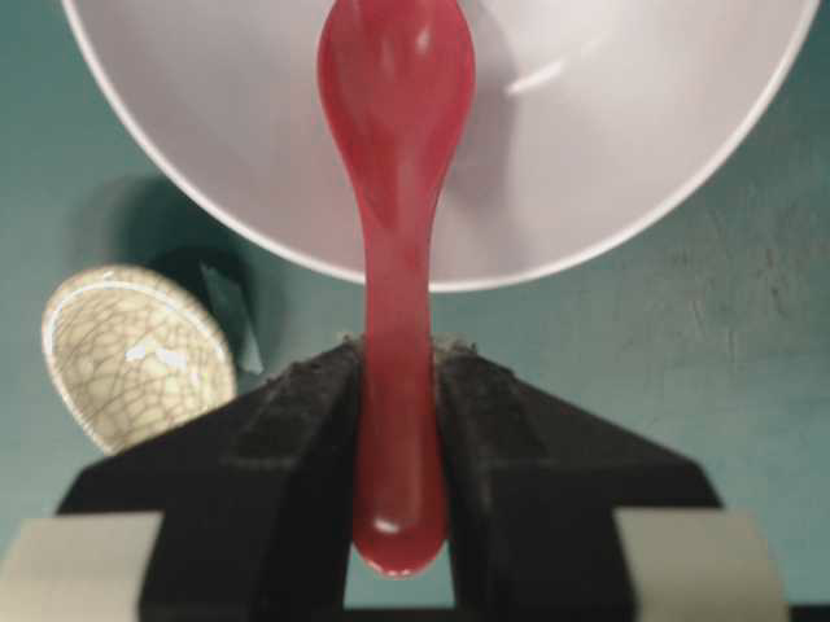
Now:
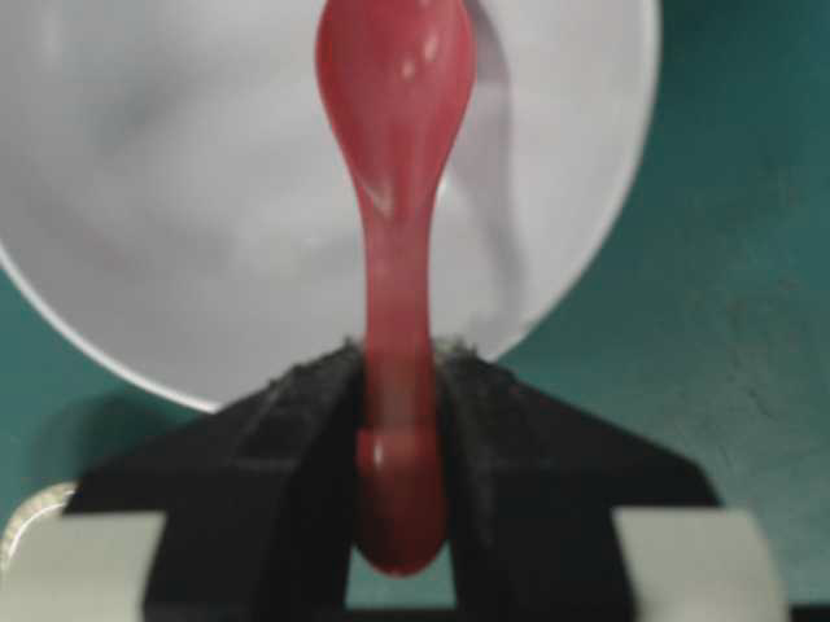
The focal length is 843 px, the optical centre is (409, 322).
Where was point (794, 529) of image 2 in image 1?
[770, 408]
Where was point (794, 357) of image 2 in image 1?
[823, 267]
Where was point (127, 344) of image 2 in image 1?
[214, 179]
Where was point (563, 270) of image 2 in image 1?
[661, 195]
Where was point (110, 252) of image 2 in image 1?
[196, 68]
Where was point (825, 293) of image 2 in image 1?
out of view
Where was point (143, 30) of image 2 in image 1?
out of view
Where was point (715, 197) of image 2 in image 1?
[803, 105]
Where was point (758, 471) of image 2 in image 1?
[755, 356]
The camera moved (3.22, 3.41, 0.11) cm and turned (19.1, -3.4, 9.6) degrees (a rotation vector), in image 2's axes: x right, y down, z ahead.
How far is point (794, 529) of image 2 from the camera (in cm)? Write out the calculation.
Match in image 1: (770, 408)
Lens distortion: small
Without the rotation = (770, 408) rotated by (-19.1, 3.4, -9.6) degrees = (900, 643)
Parallax in y = 643 - 529 = 114 px
Pixels from centre = 643 - 322 = 321 px
Depth = (focal length × move down - pixels from centre × move ahead) / parallax = (843 × 3.41 - 321 × 0.11) / 114 = (2874.63 - 35.31) / 114 = 2839.32 / 114 = 24.9 cm
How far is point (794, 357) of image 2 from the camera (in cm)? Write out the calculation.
Match in image 1: (823, 267)
Lens distortion: small
Without the rotation = (823, 267) rotated by (-19.1, 3.4, -9.6) degrees = (905, 477)
Parallax in y = 477 - 357 = 120 px
Pixels from centre = 477 - 322 = 155 px
Depth = (focal length × move down - pixels from centre × move ahead) / parallax = (843 × 3.41 - 155 × 0.11) / 120 = (2874.63 - 17.05) / 120 = 2857.58 / 120 = 23.8 cm
